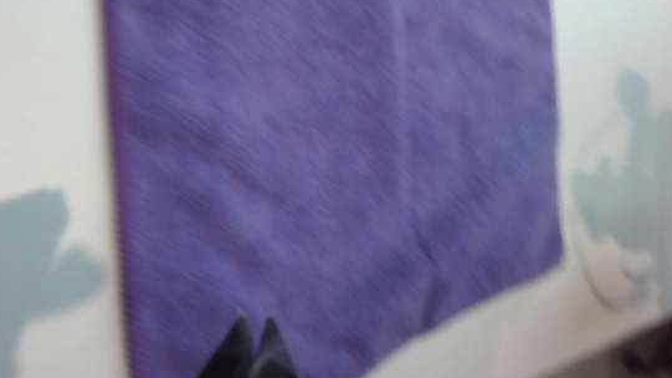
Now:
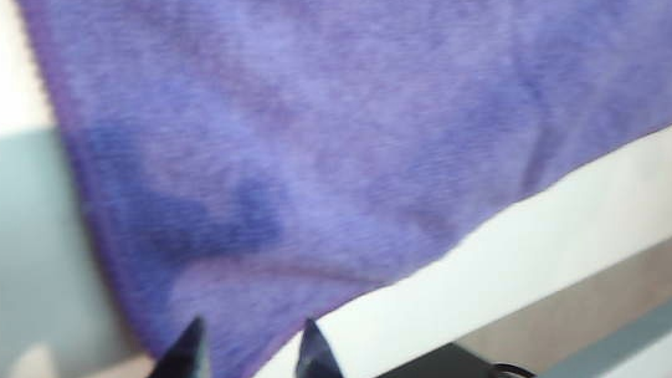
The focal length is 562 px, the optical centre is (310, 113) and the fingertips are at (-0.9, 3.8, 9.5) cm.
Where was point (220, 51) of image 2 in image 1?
[227, 225]
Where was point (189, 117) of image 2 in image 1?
[202, 268]
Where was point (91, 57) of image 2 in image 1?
[150, 228]
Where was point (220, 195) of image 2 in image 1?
[215, 323]
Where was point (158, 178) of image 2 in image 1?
[177, 308]
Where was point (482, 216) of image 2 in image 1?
[392, 345]
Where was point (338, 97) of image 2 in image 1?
[296, 255]
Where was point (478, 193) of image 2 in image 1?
[389, 327]
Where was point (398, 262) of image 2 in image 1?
out of view
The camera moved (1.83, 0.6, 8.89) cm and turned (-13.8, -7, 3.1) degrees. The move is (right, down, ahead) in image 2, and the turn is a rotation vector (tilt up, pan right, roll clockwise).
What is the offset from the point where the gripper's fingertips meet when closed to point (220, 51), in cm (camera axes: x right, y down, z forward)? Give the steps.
Match in image 1: (227, 225)
Lens distortion: small
Without the rotation = (227, 225) rotated by (13.8, 7, -3.1) degrees = (300, 90)
Parallax in x = 300 − 220 = 80 px
Pixels from centre = 300 − 310 = -10 px
Depth = (focal length × move right − pixels from centre × move ahead) / parallax = (562 × 1.83 − (-10) × 8.89) / 80 = (1028.46 − (-88.9)) / 80 = 1117.36 / 80 = 14.0 cm
Right of the camera = (x − centre x) × depth / focal length = (220 − 310) × 14.0 / 562 = -2.2 cm
Down from the camera = (y − centre y) × depth / focal length = (51 − 113) × 14.0 / 562 = -1.5 cm
From the fingertips = (right, down, depth) − fingertips = (-2.2, -1.5, 14.0) − (-0.9, 3.8, 9.5) = (-1.3, -5.3, 4.5) cm
Would closing now pinch that exact spot? no
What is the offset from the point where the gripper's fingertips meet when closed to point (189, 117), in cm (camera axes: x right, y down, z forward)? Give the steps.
Match in image 1: (202, 268)
Lens distortion: small
Without the rotation = (202, 268) rotated by (13.8, 7, -3.1) degrees = (279, 131)
Parallax in x = 279 − 189 = 90 px
Pixels from centre = 279 − 310 = -31 px
Depth = (focal length × move right − pixels from centre × move ahead) / parallax = (562 × 1.83 − (-31) × 8.89) / 90 = (1028.46 − (-275.59)) / 90 = 1304.05 / 90 = 14.5 cm
Right of the camera = (x − centre x) × depth / focal length = (189 − 310) × 14.5 / 562 = -3.1 cm
Down from the camera = (y − centre y) × depth / focal length = (117 − 113) × 14.5 / 562 = 0.1 cm
From the fingertips = (right, down, depth) − fingertips = (-3.1, 0.1, 14.5) − (-0.9, 3.8, 9.5) = (-2.2, -3.7, 5.0) cm
Would closing now pinch that exact spot? no
